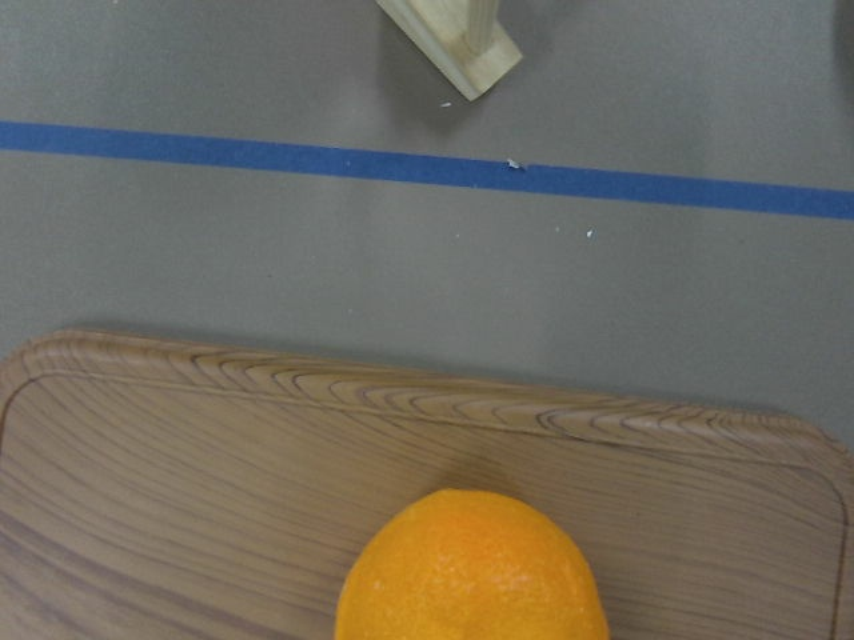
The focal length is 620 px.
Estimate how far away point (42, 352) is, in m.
0.206
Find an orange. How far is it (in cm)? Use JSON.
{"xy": [470, 566], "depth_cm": 15.3}
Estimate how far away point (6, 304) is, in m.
0.219
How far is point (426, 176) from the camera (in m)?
0.220
